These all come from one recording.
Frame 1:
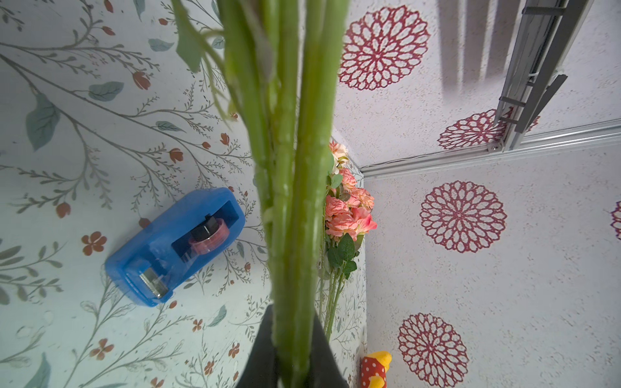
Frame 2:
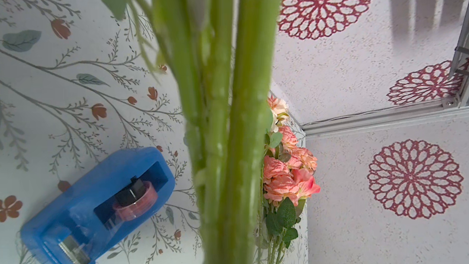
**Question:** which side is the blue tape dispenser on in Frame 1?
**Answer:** left

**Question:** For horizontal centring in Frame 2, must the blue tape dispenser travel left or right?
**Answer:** right

